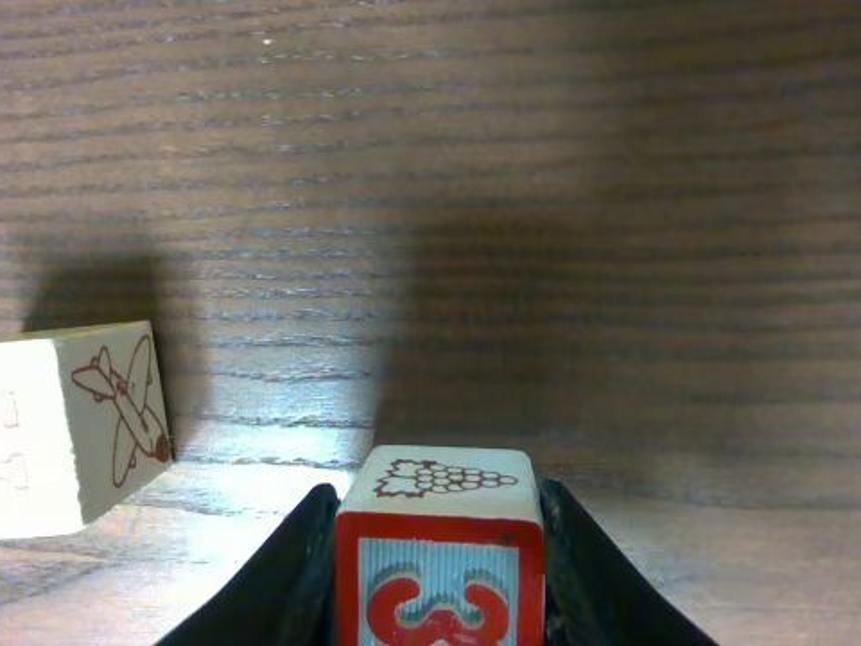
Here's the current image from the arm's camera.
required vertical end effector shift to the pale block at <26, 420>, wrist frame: 2.2 cm up
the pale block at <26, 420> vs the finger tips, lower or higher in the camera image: higher
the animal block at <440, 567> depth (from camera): 7.4 cm
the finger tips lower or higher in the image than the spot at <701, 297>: lower
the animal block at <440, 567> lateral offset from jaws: 0.2 cm to the right
